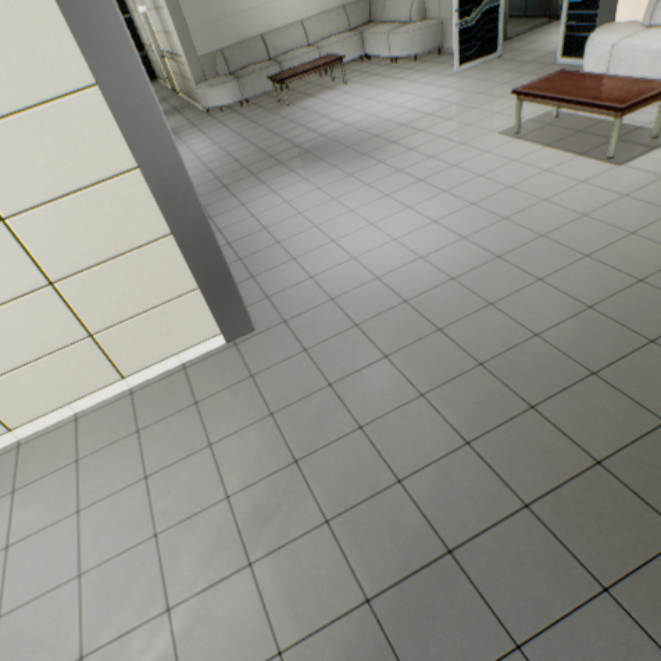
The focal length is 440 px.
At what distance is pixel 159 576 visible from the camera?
2483mm

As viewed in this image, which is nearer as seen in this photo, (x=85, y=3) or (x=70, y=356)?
(x=85, y=3)

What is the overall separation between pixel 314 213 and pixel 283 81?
5.57m

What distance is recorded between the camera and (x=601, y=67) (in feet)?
21.4

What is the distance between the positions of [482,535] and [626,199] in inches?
149

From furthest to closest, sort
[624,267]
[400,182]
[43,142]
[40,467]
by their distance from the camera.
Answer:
[400,182]
[624,267]
[40,467]
[43,142]

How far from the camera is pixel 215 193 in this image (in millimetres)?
7141

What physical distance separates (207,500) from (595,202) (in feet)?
14.8

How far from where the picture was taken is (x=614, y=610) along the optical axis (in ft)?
6.34

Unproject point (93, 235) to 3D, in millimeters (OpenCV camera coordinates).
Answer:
(-1688, -662, 3202)

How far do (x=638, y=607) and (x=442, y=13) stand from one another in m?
11.5

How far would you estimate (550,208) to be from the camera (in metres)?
4.66

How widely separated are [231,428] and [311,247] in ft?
8.35

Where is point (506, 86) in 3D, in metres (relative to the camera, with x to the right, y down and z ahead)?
(2.91, -4.00, 7.87)

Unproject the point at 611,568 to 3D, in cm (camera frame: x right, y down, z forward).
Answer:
(135, 115, 206)

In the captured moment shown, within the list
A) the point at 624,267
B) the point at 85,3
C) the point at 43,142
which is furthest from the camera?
the point at 624,267

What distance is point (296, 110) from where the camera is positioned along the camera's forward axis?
32.2ft

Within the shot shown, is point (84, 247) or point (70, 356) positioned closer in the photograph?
point (84, 247)

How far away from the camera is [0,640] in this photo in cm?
237

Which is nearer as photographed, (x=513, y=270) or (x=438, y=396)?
(x=438, y=396)

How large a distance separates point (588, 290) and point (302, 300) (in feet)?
8.00

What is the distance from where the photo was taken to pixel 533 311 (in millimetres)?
3556

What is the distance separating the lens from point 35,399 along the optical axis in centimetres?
359
